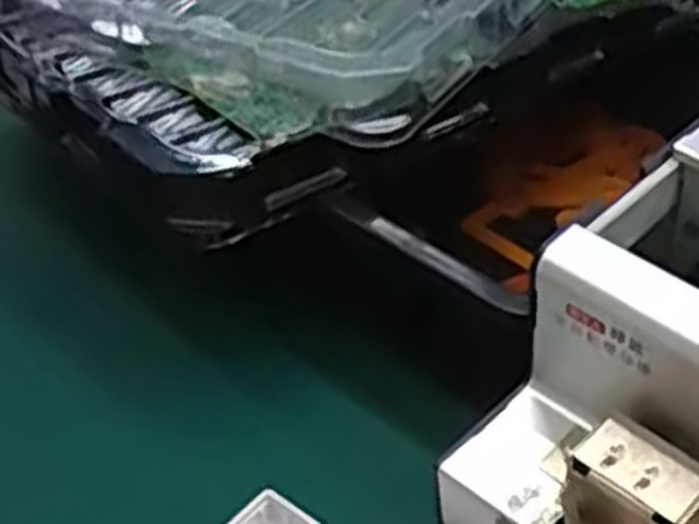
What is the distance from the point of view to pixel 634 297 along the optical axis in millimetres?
335

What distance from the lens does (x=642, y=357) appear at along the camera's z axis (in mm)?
333

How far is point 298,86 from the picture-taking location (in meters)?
0.530

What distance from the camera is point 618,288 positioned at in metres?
0.338

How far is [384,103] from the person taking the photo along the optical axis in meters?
0.494
